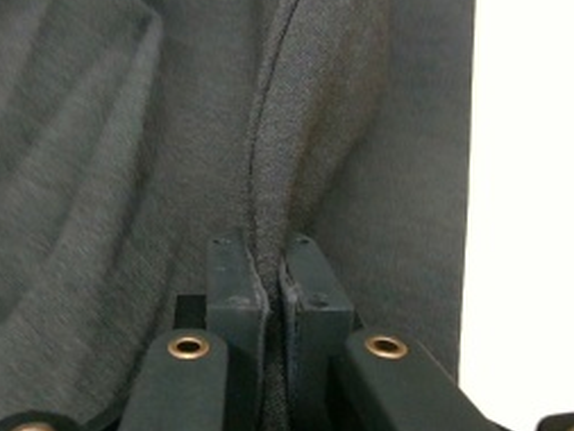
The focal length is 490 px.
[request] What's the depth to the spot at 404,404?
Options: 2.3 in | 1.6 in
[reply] 2.3 in
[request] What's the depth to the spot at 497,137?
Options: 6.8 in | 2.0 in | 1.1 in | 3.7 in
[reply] 6.8 in
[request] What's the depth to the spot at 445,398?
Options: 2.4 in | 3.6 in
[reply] 2.4 in
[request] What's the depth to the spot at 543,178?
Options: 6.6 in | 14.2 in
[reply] 6.6 in
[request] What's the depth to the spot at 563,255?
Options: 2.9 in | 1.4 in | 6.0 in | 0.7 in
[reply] 6.0 in
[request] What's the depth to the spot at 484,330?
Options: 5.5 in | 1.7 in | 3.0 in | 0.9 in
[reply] 5.5 in
